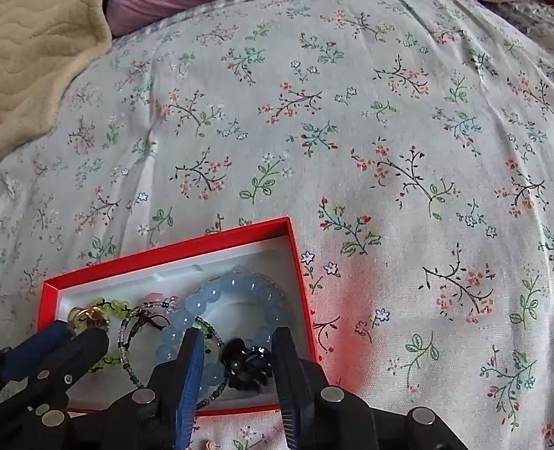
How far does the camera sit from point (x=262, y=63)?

about 11.5 in

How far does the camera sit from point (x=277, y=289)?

about 6.2 in

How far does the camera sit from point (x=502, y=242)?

about 6.9 in

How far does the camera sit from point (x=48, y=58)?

about 16.6 in

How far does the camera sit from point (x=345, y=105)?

about 10.3 in

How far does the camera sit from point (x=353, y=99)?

about 10.3 in

